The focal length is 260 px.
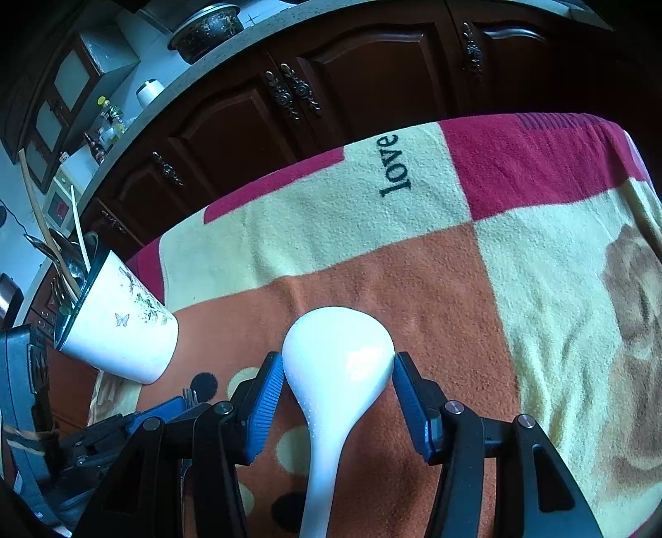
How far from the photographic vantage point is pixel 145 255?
0.947 ft

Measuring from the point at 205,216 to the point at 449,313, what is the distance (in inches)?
9.87

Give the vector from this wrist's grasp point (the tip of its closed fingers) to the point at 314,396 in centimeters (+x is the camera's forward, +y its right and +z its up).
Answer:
(-2.5, -0.9, -0.8)

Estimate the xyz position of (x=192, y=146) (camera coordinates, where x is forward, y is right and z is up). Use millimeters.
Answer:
(522, -376, 394)

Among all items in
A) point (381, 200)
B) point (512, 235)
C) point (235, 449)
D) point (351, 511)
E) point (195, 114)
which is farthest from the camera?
point (195, 114)

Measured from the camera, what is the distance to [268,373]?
0.102 m

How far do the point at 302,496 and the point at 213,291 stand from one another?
20.3 cm

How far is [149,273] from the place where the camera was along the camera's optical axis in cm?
28.4

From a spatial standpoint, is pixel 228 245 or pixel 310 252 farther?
pixel 228 245

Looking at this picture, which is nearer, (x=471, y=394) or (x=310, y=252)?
(x=471, y=394)

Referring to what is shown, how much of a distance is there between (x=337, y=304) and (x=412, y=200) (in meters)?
0.095

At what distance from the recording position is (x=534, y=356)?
10.2 cm

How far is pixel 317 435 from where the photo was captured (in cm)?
9.9

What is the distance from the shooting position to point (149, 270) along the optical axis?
284mm

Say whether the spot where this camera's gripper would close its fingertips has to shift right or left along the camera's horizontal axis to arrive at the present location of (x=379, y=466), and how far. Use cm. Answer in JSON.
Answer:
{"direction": "right", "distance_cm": 2.2}

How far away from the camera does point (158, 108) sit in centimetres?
39.4

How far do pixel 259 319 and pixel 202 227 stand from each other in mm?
133

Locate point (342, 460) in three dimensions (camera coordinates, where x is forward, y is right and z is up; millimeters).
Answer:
(116, 5, -90)

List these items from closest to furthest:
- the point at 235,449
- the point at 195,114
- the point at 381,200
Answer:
the point at 235,449 < the point at 381,200 < the point at 195,114

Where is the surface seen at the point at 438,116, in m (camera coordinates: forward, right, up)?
(0.454, 0.246, 0.415)

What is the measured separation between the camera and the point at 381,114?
47.1 centimetres

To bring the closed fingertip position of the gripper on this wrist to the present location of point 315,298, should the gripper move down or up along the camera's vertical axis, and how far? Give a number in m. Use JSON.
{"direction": "up", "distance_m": 0.033}

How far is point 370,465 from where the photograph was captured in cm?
10.9

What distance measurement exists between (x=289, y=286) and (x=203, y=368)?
105 mm

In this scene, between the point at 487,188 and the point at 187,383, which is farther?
the point at 187,383

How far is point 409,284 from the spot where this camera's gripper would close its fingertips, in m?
0.071

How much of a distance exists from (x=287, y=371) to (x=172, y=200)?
81.2 centimetres
